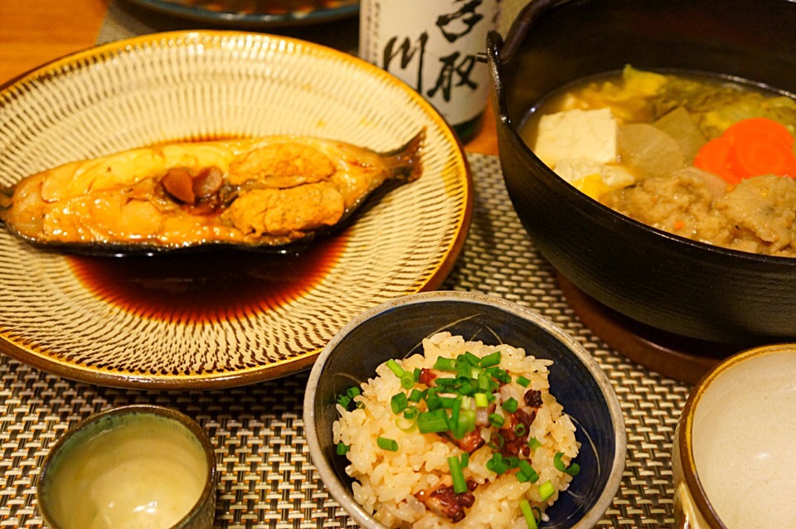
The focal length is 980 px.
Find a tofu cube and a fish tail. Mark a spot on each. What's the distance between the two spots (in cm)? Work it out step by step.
Tofu cube: at (577, 137), depth ≈ 47.8 cm
Fish tail: at (406, 158), depth ≈ 48.1 cm
Difference in the image plane ≈ 8.4 cm
Depth difference = 48.1 - 47.8 = 0.3 cm
Distance = √(difference in the image plane² + depth difference²) = √(8.4² + 0.3²) = 8.4 cm
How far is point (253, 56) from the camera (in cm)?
52.2
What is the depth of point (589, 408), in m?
0.356
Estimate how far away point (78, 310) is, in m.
0.414
